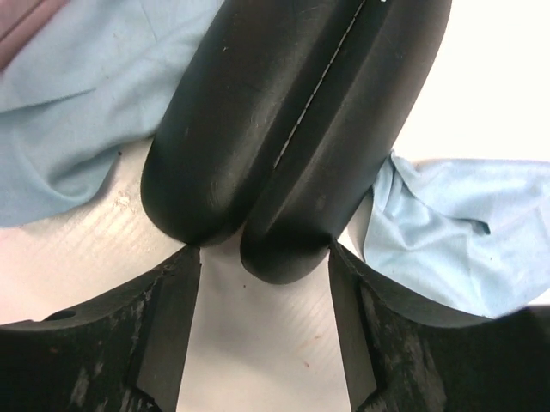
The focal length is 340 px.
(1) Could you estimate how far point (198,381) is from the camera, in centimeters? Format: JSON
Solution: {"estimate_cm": 16.9}
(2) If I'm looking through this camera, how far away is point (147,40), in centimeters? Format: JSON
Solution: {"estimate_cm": 15.4}
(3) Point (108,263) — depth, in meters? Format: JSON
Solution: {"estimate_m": 0.159}
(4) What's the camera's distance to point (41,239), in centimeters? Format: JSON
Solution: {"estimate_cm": 15.3}
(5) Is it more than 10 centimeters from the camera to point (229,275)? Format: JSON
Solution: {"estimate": true}
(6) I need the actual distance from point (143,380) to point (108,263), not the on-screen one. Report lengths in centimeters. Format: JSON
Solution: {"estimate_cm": 8.7}
